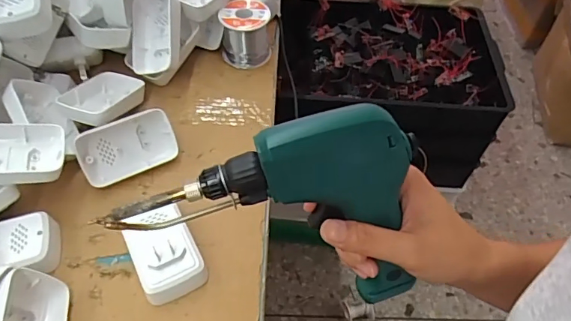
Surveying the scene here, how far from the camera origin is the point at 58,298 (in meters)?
0.394

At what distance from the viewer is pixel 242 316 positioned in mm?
402

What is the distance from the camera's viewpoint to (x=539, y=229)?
1342 mm

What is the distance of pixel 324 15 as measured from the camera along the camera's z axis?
104.6 centimetres

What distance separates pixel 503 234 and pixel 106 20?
3.993ft

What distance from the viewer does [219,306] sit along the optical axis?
0.406 metres

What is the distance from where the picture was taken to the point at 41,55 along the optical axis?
505 mm

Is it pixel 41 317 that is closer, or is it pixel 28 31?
pixel 41 317

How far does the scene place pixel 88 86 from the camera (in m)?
0.539

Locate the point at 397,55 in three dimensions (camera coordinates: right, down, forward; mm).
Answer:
(234, -220, 955)

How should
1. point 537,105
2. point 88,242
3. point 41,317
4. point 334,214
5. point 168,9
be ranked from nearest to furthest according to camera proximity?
point 334,214 < point 41,317 < point 88,242 < point 168,9 < point 537,105

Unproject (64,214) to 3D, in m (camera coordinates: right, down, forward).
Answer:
(-0.220, 0.054, 0.454)

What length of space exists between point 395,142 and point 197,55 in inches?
15.65

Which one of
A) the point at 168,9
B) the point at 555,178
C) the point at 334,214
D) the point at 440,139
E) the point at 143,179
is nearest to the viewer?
the point at 334,214

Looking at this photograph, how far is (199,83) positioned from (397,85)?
49.7cm

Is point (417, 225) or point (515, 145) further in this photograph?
point (515, 145)

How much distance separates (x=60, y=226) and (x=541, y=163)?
4.875 ft

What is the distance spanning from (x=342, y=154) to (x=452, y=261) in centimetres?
11.5

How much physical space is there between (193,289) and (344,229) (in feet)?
0.599

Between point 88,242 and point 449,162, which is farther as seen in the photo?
point 449,162

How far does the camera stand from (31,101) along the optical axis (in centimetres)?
50.1

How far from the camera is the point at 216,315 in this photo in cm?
40.2

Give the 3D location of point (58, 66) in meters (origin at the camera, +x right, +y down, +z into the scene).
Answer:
(-0.273, -0.113, 0.551)
